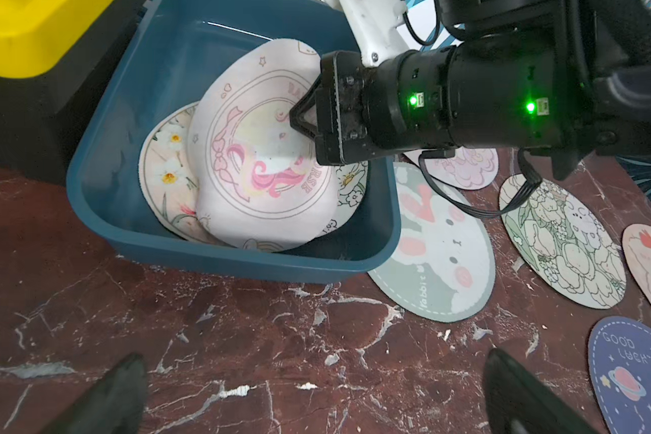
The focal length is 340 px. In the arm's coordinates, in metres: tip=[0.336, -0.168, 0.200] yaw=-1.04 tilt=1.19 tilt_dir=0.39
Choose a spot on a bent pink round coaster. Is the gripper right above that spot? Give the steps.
Bent pink round coaster: at (266, 173)
Going straight down, the gripper lands at: (224, 428)
Error right in the image ≈ 0.001 m
Error up in the image ≈ 0.170 m
Image right, in the arm's axes = (cos(yaw), sin(yaw)) = (cos(-1.04), sin(-1.04)) = (0.506, -0.862)
Image up, in the arm's axes = (-sin(yaw), cos(yaw)) = (0.862, 0.506)
Move = error right × image right + error up × image up = 0.001 × (0.506, -0.862) + 0.170 × (0.862, 0.506) = (0.147, 0.085) m
Goal = tip + move = (0.336, -0.168) + (0.147, 0.085) = (0.483, -0.083) m
Length of the move = √(0.147² + 0.085²) = 0.170 m
Lined up (within 0.02 m)? 0.170 ≥ 0.02, so no
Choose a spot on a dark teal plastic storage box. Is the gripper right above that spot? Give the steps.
Dark teal plastic storage box: at (124, 194)
Going straight down, the gripper lands at: (224, 428)
Error right in the image ≈ -0.112 m
Error up in the image ≈ 0.151 m
Image right, in the arm's axes = (cos(yaw), sin(yaw)) = (cos(-1.04), sin(-1.04)) = (0.506, -0.862)
Image up, in the arm's axes = (-sin(yaw), cos(yaw)) = (0.862, 0.506)
Move = error right × image right + error up × image up = -0.112 × (0.506, -0.862) + 0.151 × (0.862, 0.506) = (0.073, 0.173) m
Goal = tip + move = (0.336, -0.168) + (0.073, 0.173) = (0.409, 0.005) m
Length of the move = √(0.073² + 0.173²) = 0.188 m
Lined up (within 0.02 m)? 0.188 ≥ 0.02, so no
